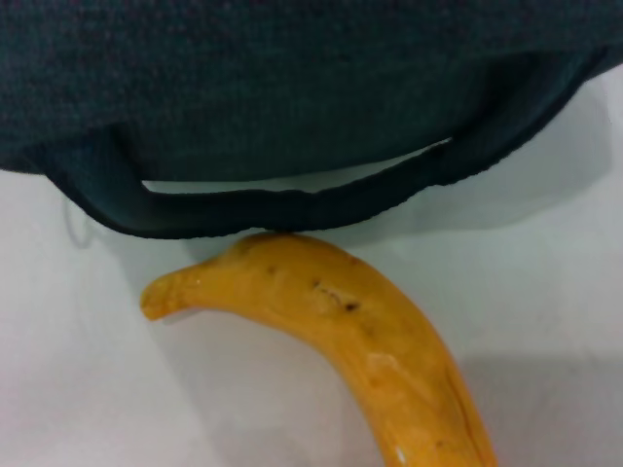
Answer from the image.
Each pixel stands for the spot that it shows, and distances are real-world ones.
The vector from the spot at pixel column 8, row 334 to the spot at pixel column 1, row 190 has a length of 5.9 centimetres.
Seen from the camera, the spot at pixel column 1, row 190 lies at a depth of 24.4 centimetres.
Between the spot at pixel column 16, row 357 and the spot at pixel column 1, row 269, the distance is 3.7 centimetres.
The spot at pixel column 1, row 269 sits 24.0 centimetres from the camera.
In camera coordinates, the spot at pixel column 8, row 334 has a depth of 23.2 centimetres.
